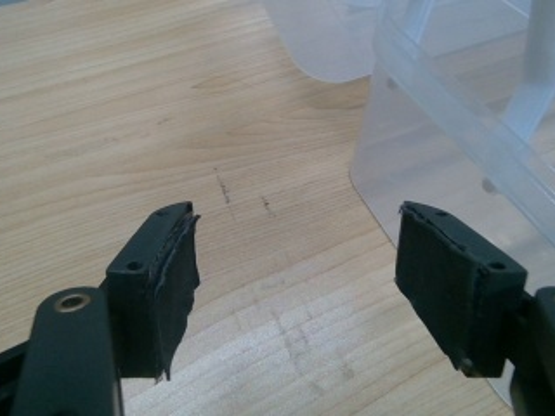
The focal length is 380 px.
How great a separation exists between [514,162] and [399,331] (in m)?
0.10

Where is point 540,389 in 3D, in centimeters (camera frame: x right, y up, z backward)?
(4.3, -3.0, -6.4)

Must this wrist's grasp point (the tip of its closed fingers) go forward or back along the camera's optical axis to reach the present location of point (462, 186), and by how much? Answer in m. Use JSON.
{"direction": "forward", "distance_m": 0.039}

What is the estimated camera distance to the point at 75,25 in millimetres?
319

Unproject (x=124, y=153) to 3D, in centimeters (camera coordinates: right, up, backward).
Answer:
(-10.2, 3.6, -24.4)

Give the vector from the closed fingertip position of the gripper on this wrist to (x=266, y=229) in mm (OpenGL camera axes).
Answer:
(-11, -6, -104)

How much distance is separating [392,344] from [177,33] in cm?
28.9

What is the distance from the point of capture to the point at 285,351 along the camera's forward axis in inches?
7.11

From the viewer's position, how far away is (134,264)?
7.2 cm

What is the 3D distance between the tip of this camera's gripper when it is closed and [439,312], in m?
0.04

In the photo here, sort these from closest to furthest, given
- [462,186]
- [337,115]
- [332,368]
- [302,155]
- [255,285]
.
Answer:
[462,186]
[332,368]
[255,285]
[302,155]
[337,115]

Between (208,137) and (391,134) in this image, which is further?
(208,137)

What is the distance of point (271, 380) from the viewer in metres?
0.17

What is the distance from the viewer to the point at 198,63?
0.29 meters

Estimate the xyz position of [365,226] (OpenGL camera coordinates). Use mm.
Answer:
(50, -11, -220)

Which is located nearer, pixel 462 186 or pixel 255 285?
pixel 462 186

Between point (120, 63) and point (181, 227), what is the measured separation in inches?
10.14

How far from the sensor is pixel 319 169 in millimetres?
242

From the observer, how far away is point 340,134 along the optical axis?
0.26m

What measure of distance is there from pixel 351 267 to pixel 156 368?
0.15m

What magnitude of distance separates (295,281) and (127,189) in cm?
11.8

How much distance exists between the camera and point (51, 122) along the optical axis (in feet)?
0.84

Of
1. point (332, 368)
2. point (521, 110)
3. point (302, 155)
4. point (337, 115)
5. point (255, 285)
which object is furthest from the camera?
point (337, 115)

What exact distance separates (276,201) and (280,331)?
3.04 inches

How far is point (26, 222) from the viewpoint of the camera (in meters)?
0.21

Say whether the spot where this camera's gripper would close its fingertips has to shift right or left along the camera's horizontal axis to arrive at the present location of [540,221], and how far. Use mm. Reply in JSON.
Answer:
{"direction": "right", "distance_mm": 75}

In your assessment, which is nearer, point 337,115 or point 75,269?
point 75,269
